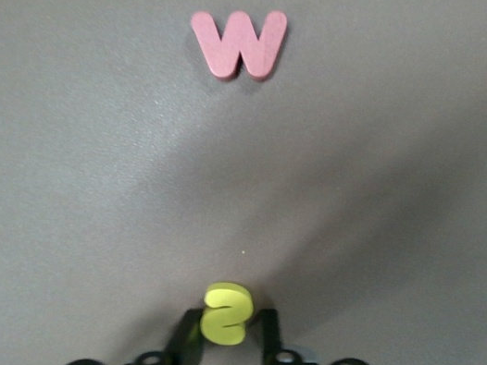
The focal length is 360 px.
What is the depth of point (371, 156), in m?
0.15
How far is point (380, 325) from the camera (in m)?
0.16
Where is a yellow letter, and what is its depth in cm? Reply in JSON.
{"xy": [227, 312], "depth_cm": 14.6}
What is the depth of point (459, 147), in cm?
14.7
